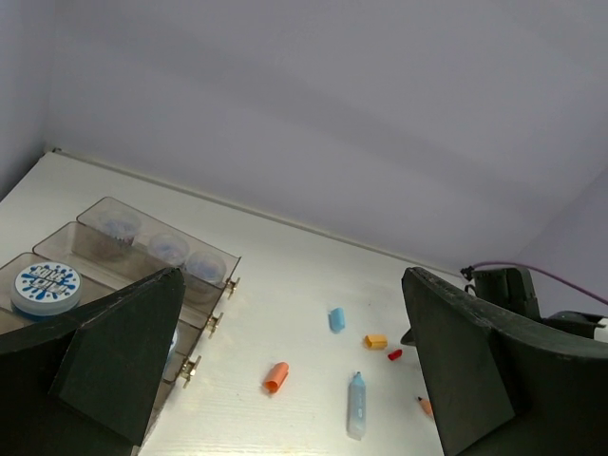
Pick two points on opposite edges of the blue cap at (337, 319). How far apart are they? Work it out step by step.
Actual size ~ 4.4 cm
Endpoints: (337, 308), (337, 332)
Size in the image = 332 - 308 = 24 px
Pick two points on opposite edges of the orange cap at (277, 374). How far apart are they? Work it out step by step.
Actual size ~ 4.2 cm
Endpoints: (268, 390), (284, 363)
Size in the image = sqrt((284 - 268)**2 + (390 - 363)**2) = 31 px
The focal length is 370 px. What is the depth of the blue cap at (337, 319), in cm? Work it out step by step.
Distance from the camera = focal length * actual size / size in the image = 370 * 4.4 / 24 = 67.8 cm
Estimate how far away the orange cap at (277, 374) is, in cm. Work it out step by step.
Distance from the camera = focal length * actual size / size in the image = 370 * 4.2 / 31 = 50.1 cm
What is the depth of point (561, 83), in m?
0.765
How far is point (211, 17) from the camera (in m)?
0.618
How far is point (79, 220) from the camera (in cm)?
50.2
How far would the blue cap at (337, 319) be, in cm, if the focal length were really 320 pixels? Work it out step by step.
Distance from the camera = focal length * actual size / size in the image = 320 * 4.4 / 24 = 58.7 cm
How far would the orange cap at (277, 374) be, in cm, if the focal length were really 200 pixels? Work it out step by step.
Distance from the camera = focal length * actual size / size in the image = 200 * 4.2 / 31 = 27.1 cm
